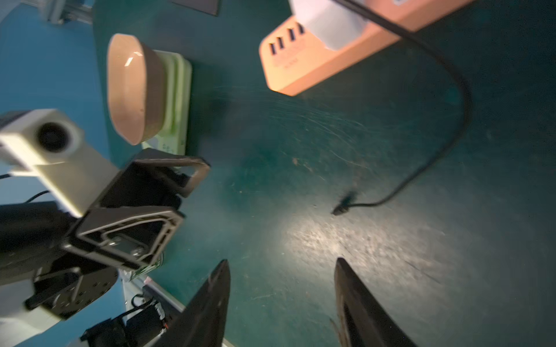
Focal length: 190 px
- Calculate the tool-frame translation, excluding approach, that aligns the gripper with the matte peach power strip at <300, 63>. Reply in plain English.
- To line the gripper up with the matte peach power strip at <300, 63> in its own frame, it should move 1.8 centimeters right and 8.5 centimeters up.
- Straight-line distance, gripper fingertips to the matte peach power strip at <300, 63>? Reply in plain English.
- From the fingertips, the distance to the matte peach power strip at <300, 63> comes to 15.5 centimeters.
